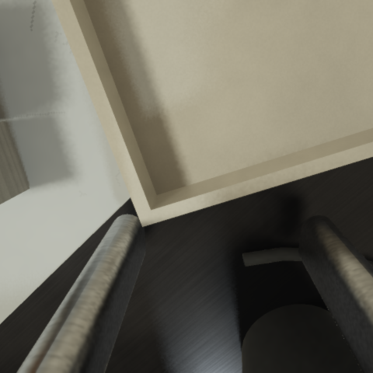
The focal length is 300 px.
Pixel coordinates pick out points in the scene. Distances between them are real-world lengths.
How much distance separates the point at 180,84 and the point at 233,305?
11.0 cm

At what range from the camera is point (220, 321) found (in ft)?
0.51

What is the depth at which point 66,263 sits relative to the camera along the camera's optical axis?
0.483 feet

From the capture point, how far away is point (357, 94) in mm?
120

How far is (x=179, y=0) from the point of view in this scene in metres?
0.11

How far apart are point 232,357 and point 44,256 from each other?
0.364ft

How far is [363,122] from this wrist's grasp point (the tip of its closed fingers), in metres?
0.08

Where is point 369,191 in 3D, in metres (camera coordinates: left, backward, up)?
(-0.084, -0.134, -0.002)

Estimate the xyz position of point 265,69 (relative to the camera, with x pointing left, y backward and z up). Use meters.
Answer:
(-0.031, -0.118, 0.047)

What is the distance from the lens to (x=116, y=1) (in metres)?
0.11

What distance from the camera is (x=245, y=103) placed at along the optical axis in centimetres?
12.2

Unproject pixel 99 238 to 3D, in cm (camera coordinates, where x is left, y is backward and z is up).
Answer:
(4.1, -14.3, -2.4)

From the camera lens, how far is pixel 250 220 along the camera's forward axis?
0.456ft

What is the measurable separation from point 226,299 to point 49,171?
10.5cm

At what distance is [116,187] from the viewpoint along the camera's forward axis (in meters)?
0.14

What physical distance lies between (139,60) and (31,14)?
4.5cm

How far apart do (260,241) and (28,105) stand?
11.8 cm

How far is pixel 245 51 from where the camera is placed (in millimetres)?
116

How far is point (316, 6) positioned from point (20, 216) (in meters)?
0.15
